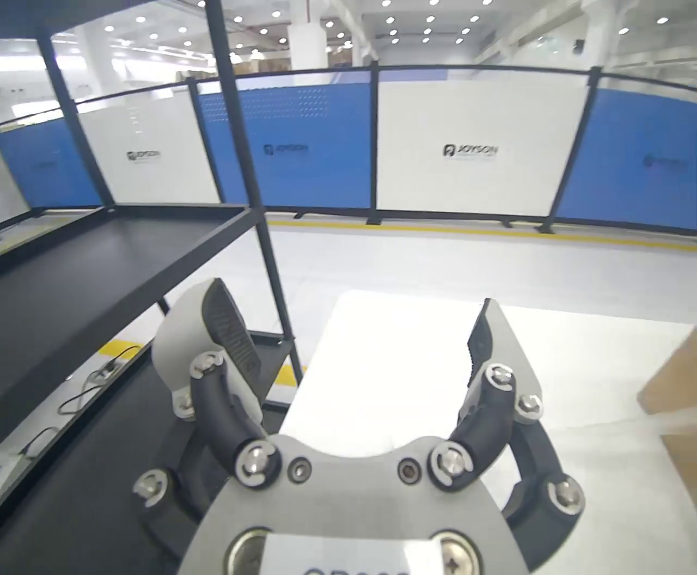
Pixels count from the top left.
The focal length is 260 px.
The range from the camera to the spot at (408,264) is 1.8 m.
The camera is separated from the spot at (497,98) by 1.8 m.
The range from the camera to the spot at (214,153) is 2.2 m.
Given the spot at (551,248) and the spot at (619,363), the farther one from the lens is the spot at (551,248).
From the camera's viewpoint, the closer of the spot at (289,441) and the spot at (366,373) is the spot at (289,441).
